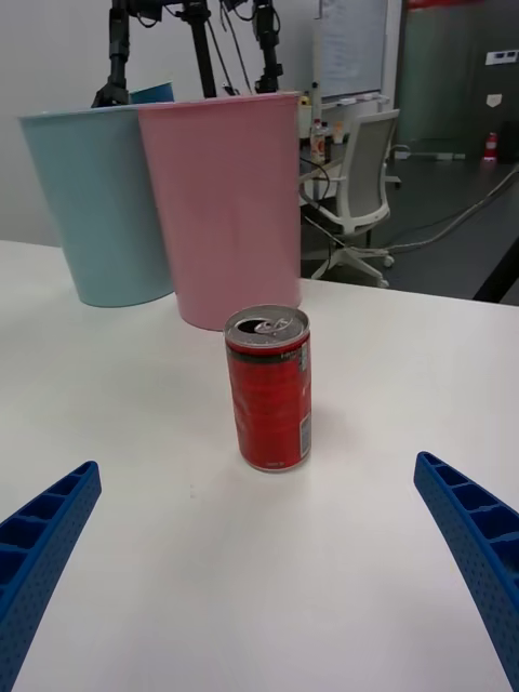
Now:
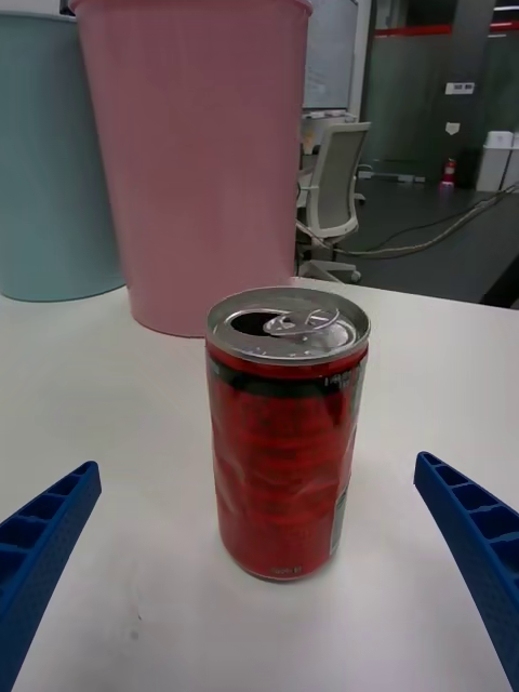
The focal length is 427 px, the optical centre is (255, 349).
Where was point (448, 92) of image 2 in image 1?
[488, 62]
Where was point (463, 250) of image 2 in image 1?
[502, 230]
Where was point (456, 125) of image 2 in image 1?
[498, 97]
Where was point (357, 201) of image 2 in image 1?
[392, 185]
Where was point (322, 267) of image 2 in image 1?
[355, 254]
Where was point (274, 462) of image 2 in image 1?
[261, 398]
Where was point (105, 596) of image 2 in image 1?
[175, 479]
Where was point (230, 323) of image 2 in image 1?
[237, 327]
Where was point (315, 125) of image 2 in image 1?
[345, 112]
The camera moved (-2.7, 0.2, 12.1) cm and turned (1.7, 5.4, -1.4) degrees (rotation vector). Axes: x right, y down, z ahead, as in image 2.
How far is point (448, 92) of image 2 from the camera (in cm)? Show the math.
Match in image 1: (488, 62)
Lens distortion: too large to triangulate
Depth ≈ 554.3 cm
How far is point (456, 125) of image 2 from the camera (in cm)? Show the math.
Match in image 1: (498, 97)
Lens distortion: small
Corrected for the turn = (498, 97) rotated by (-1.7, -5.4, 1.4) degrees = (449, 130)
Shift in x = 449 - 456 = -7 px, too small to triangulate
Depth ≈ 562.8 cm
